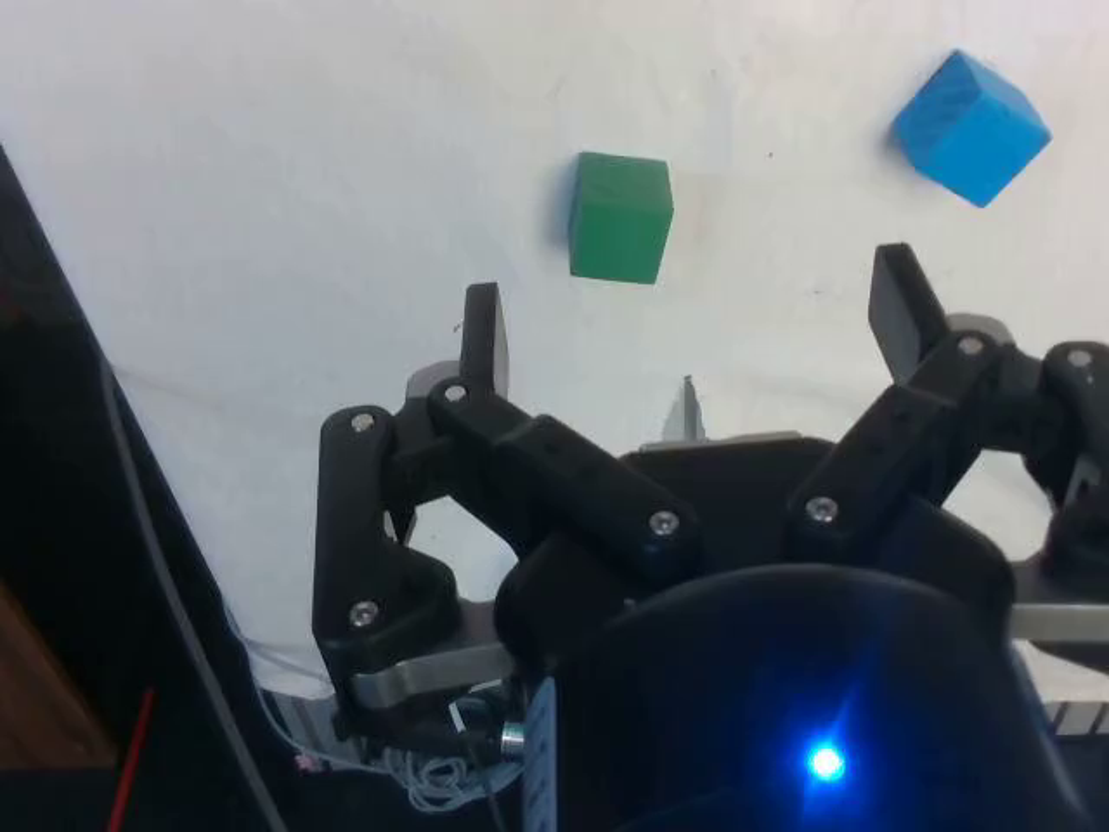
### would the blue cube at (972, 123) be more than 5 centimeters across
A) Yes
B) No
A)

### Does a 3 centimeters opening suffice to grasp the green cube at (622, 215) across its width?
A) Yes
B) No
B)

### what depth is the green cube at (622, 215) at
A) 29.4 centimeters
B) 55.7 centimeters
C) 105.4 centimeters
B)

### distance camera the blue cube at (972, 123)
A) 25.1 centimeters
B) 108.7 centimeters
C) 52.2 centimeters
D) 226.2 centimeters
C)

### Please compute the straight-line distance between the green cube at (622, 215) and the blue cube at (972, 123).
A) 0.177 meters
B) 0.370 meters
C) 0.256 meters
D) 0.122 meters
A)

